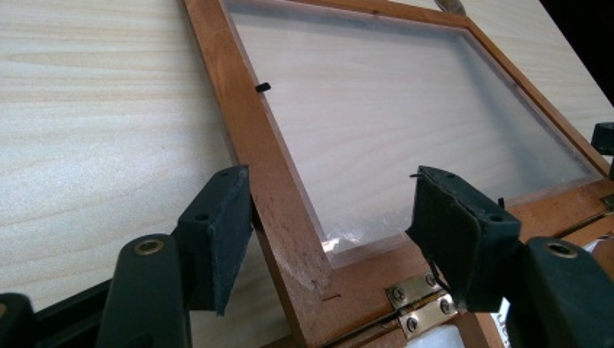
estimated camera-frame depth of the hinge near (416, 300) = 4.0 inches
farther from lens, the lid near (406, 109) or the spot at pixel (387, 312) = the lid near (406, 109)
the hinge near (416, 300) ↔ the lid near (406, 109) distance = 6.0 inches
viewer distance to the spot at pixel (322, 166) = 6.7 inches
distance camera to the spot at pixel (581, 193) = 7.2 inches
